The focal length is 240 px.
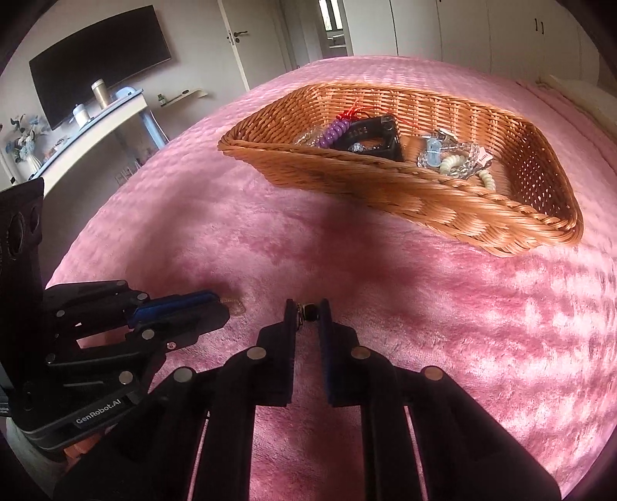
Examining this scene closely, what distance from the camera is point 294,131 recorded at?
246mm

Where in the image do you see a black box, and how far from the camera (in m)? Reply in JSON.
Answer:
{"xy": [370, 134], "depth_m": 0.175}

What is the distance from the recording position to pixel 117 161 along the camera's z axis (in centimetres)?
104.7

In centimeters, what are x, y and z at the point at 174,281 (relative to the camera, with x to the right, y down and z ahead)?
(-10.7, 2.4, 16.9)

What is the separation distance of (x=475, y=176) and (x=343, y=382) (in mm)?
193

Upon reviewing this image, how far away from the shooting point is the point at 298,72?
0.719m

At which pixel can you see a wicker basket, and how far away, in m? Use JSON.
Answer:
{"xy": [443, 200], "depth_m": 0.101}

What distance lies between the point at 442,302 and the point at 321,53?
13.011 feet

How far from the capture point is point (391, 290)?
5.25 inches

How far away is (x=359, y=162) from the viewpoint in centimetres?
12.3

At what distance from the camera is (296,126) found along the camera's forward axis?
0.812 ft

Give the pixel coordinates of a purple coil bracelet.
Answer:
[333,132]

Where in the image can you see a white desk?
(88, 135)

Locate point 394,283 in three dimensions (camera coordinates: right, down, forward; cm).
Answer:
(5.3, 2.0, 13.6)

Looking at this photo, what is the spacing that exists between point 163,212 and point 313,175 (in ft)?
0.607

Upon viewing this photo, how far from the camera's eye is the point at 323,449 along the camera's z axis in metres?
0.084

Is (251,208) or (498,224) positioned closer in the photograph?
(498,224)

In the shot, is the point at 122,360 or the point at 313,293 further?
the point at 313,293

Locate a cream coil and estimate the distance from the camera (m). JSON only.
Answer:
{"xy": [451, 163], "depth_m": 0.162}

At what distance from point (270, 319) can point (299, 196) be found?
11.2cm

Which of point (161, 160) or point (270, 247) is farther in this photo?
point (161, 160)

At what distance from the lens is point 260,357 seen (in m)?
0.076
